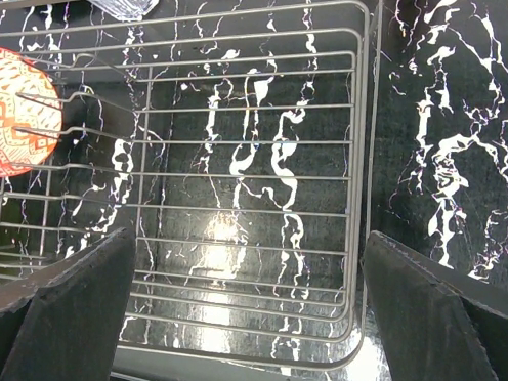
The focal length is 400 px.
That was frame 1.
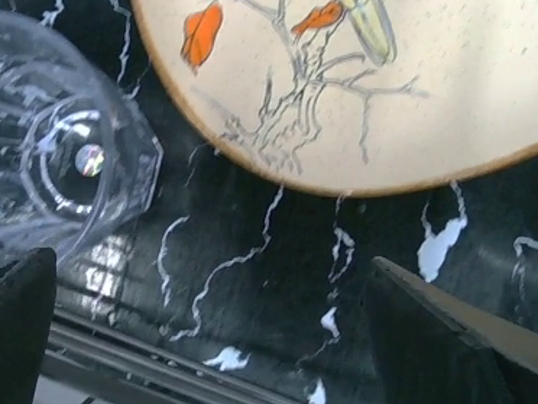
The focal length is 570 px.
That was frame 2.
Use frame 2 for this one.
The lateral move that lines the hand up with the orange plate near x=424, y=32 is 8.6 centimetres to the right.
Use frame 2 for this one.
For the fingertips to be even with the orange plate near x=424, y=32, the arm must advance 11.1 centimetres.
